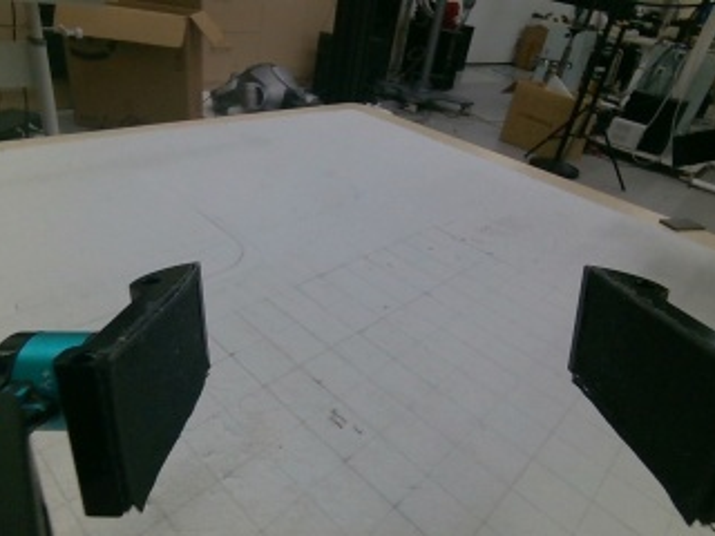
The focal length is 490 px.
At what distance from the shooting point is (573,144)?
2787 millimetres

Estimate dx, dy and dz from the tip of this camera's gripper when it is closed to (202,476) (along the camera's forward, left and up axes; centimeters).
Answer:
(5.0, 5.9, -6.4)

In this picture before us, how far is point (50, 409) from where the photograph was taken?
68 millimetres

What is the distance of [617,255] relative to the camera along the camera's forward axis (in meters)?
0.375

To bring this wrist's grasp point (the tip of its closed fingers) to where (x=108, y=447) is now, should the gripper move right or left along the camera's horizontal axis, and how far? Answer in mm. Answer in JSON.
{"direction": "left", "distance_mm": 39}

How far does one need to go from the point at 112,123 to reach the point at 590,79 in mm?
2531

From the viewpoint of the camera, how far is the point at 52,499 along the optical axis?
0.480ft

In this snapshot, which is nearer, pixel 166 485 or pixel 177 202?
pixel 166 485

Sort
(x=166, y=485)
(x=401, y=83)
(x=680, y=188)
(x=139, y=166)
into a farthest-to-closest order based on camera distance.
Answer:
(x=401, y=83)
(x=680, y=188)
(x=139, y=166)
(x=166, y=485)

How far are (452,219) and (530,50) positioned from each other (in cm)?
465.6

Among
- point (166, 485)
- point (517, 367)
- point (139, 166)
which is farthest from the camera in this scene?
point (139, 166)

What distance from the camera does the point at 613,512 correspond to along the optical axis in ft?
0.591

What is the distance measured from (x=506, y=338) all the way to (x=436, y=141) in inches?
13.78

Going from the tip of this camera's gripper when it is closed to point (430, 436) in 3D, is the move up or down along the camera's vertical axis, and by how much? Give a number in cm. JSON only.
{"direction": "down", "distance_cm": 6.0}

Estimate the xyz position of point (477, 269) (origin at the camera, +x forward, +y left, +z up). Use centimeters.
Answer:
(32.0, -7.8, -0.1)

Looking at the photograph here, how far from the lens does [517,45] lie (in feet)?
14.337

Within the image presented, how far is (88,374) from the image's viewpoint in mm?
60

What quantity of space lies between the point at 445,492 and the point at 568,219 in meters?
0.312

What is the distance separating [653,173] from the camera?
2971 mm

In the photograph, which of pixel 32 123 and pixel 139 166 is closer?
pixel 139 166

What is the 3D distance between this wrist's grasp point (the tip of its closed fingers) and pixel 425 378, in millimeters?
120

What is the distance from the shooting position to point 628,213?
50.0 centimetres

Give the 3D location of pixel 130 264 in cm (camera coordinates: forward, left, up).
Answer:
(25.9, 12.4, 0.2)

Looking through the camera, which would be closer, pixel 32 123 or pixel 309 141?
pixel 309 141

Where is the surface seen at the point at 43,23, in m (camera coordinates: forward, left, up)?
(1.719, 1.147, 0.893)

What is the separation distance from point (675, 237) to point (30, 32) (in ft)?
6.350

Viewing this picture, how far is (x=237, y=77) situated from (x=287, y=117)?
2.216 metres
